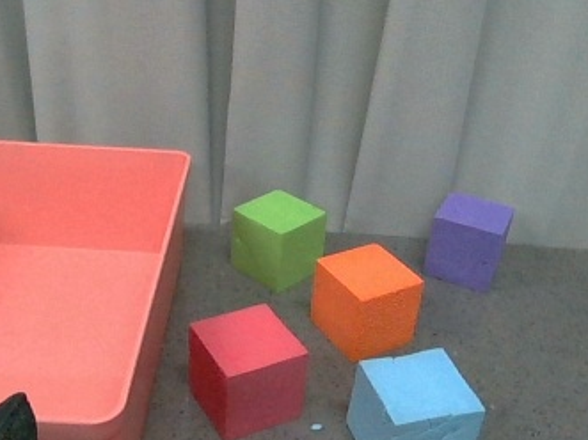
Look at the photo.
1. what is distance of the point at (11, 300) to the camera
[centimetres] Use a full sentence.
The distance from the camera to the point at (11, 300) is 58.0 centimetres.
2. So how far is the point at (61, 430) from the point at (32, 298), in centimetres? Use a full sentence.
The point at (32, 298) lies at a distance from the point at (61, 430) of about 27.7 centimetres.
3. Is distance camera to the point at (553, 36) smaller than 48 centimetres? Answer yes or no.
No.
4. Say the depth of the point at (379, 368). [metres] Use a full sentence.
Seen from the camera, the point at (379, 368) lies at a depth of 0.454 metres.
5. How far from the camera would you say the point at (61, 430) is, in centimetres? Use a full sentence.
The depth of the point at (61, 430) is 33.3 centimetres.
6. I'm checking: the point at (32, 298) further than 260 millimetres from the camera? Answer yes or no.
Yes.
